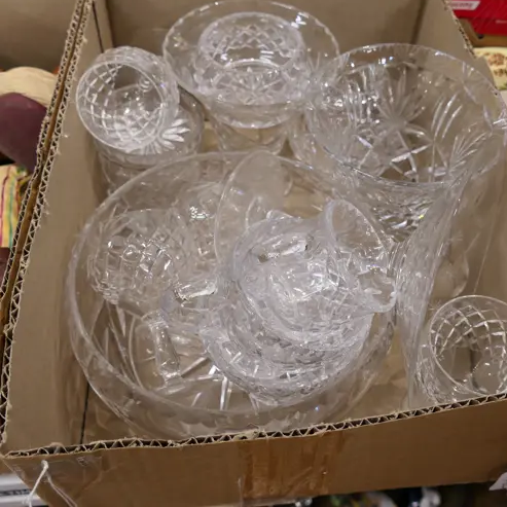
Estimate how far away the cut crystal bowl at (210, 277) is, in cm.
52.1
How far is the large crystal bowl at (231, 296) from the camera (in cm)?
52.1
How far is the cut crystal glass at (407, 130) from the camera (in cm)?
58.1
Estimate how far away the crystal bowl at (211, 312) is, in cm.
52.1
